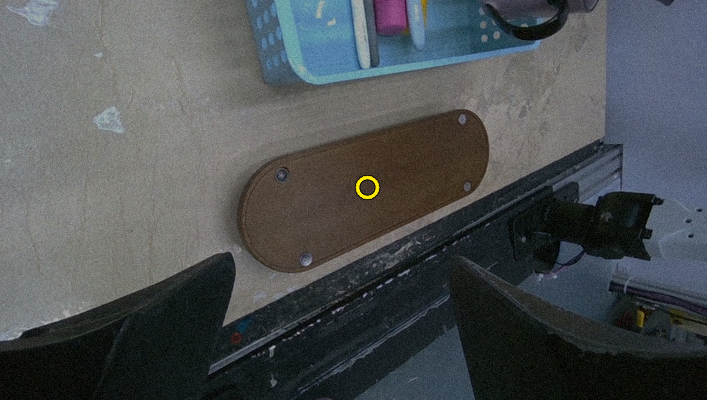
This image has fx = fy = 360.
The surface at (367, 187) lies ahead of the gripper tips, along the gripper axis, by 157mm.
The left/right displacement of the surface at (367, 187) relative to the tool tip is 16mm right.
